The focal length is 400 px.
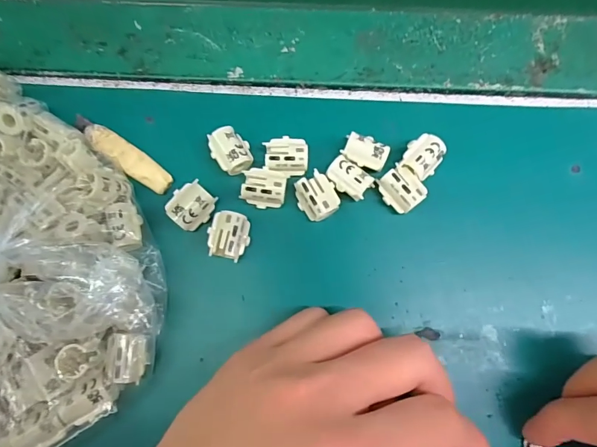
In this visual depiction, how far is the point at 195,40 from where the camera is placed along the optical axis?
8.97 inches

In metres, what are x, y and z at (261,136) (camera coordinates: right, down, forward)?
(-0.020, -0.047, 0.215)

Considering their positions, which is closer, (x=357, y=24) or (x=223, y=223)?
(x=223, y=223)

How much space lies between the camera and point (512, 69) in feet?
0.731

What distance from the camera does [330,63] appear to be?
22.4 centimetres

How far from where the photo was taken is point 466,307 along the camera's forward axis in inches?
7.89

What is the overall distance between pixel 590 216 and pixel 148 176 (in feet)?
0.757

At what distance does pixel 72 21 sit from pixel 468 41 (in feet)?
0.735

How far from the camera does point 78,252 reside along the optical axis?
0.176 metres

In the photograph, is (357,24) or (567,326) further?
(357,24)

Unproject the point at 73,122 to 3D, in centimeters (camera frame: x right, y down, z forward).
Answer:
(-11.8, -5.3, 21.1)

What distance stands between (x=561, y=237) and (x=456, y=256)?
57 mm

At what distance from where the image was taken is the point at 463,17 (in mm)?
231

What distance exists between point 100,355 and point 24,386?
3.4 cm

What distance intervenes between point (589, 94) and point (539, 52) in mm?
36

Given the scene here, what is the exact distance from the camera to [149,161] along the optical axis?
0.690 ft

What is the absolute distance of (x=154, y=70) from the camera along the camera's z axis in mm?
225

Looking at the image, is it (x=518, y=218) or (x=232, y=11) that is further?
(x=232, y=11)

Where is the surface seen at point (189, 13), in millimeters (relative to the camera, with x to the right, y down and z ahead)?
(-62, -119, 228)

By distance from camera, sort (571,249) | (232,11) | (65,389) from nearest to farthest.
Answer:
1. (65,389)
2. (571,249)
3. (232,11)

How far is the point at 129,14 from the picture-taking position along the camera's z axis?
0.230 meters

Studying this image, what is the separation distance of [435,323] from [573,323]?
6.7 cm

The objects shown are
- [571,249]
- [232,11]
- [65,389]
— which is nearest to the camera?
[65,389]
